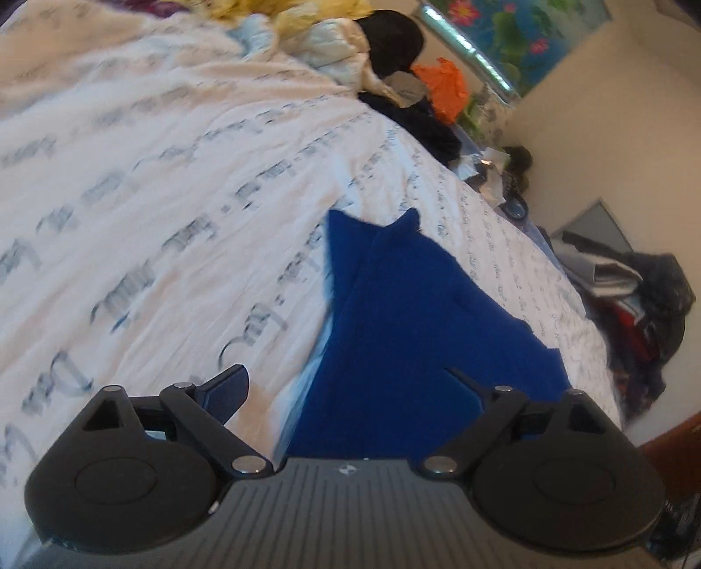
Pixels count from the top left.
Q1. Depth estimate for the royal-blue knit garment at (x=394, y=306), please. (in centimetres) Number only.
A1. 26.9

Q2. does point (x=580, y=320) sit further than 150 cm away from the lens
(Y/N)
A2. N

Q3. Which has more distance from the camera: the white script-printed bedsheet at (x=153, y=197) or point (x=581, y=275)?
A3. point (x=581, y=275)

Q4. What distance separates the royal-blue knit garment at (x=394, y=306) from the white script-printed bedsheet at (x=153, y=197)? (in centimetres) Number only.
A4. 20.3

